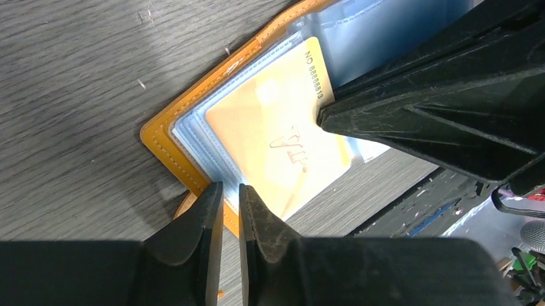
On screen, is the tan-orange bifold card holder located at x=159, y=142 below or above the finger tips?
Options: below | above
above

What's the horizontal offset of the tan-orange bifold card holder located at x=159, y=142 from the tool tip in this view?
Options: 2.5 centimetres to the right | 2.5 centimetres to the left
2.5 centimetres to the left

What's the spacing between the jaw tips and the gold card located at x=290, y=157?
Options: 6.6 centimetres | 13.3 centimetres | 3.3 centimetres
3.3 centimetres

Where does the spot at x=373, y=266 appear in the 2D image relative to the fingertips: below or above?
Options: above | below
below

